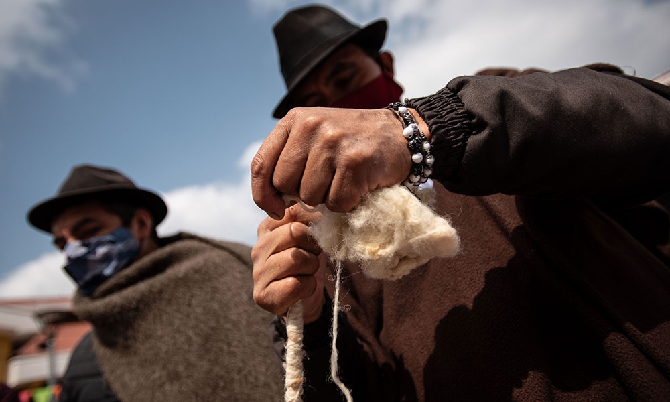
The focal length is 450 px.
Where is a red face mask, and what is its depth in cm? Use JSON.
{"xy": [372, 94], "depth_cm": 71.3}
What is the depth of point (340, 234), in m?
0.393
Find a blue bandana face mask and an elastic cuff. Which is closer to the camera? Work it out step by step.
Blue bandana face mask: pixel (99, 258), depth ~ 91.3 cm
Elastic cuff: pixel (445, 129), depth ~ 37.1 cm
Compare the depths: 37.1 < 91.3
Closer to the camera: elastic cuff
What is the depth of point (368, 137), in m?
0.357
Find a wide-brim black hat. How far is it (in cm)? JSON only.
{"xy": [96, 190], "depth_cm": 97.0}
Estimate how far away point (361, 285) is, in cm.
60.3
